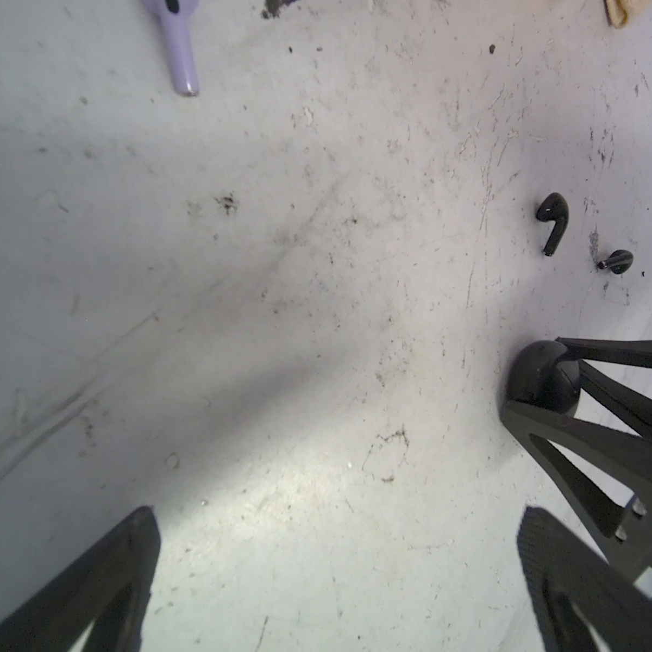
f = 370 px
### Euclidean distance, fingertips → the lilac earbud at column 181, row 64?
12.3 centimeters

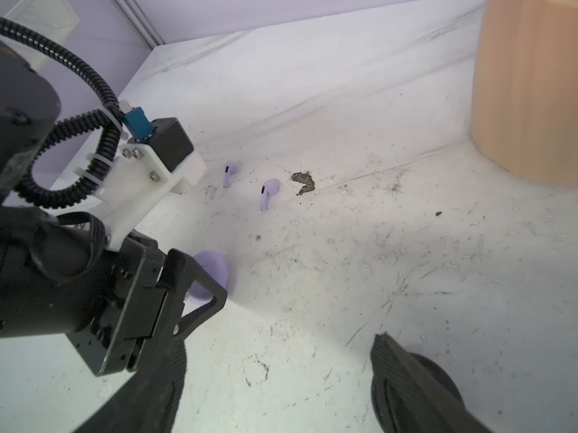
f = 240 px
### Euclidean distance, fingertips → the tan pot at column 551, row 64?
17.5 centimeters

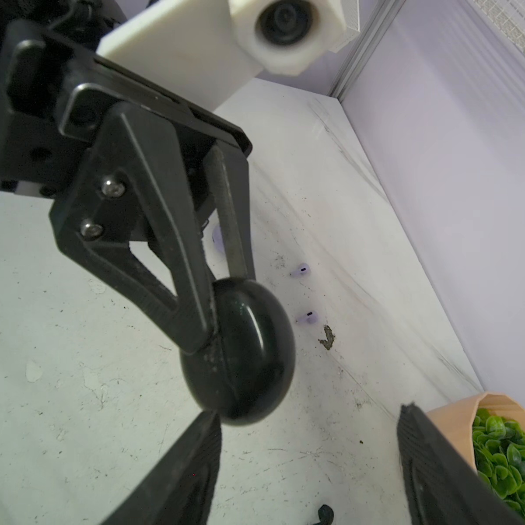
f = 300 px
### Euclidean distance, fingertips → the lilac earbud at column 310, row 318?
31.6 centimeters

